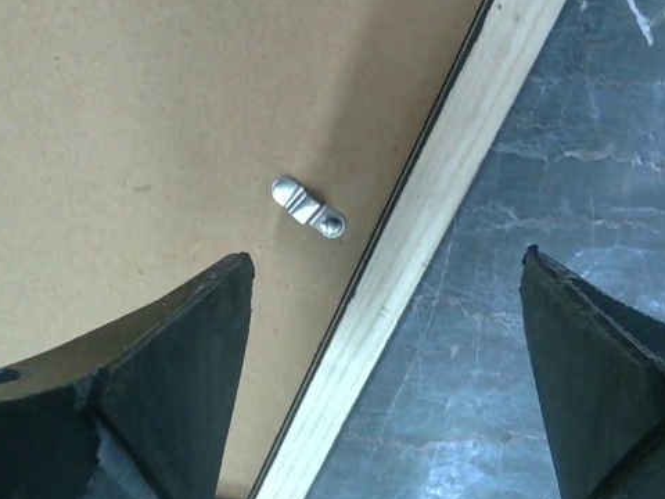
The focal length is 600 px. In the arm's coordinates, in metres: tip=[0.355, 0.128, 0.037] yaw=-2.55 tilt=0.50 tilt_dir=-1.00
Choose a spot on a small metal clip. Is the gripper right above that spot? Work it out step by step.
Small metal clip: at (315, 215)
Where the gripper would land: (385, 245)
Error right in the picture ≈ -0.020 m
Error up in the picture ≈ 0.005 m
Picture right, in the arm's axes = (cos(yaw), sin(yaw)) = (cos(-2.55), sin(-2.55)) = (-0.830, -0.558)
Picture up, in the arm's axes = (-sin(yaw), cos(yaw)) = (0.558, -0.830)
Move = error right × picture right + error up × picture up = -0.020 × (-0.830, -0.558) + 0.005 × (0.558, -0.830) = (0.019, 0.007) m
New position = tip + move = (0.355, 0.128) + (0.019, 0.007) = (0.374, 0.135) m
Length of the move = √(0.019² + 0.007²) = 0.02025 m
Lined up (within 0.02 m)? 0.02025 ≥ 0.02, so no
